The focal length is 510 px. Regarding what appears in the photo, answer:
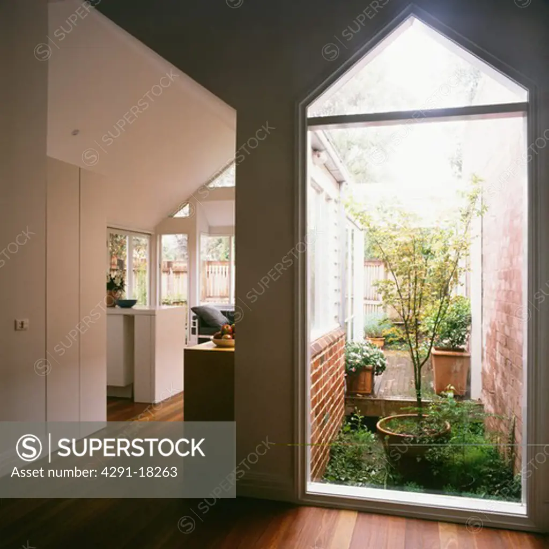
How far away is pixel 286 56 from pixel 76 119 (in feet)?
12.3

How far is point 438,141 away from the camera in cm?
461

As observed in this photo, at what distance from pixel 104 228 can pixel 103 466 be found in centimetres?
189

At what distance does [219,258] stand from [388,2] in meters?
7.61

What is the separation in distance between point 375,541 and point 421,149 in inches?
123

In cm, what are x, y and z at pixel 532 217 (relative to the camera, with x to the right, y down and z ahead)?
(131, -29, 261)

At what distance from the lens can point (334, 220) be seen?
524cm

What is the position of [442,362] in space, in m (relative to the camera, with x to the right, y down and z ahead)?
(1.60, 0.84, 4.92)

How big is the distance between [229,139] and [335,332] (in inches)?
202

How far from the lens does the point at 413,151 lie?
4.37 meters

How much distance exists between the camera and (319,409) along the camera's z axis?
3744 millimetres

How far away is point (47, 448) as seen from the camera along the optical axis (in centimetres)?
364

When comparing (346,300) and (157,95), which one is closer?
(346,300)

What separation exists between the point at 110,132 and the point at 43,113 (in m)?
3.01

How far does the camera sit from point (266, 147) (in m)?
2.96

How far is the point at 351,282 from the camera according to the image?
18.7 feet

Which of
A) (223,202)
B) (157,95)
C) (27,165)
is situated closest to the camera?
(27,165)

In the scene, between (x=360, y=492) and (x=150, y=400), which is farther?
(x=150, y=400)

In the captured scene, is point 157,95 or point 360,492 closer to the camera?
point 360,492

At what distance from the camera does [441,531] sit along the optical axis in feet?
8.44

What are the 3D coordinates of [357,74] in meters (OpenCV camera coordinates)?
(0.52, -1.25, 3.22)

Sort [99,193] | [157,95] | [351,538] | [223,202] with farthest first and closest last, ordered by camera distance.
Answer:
[223,202] → [157,95] → [99,193] → [351,538]

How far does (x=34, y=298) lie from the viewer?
3561 millimetres
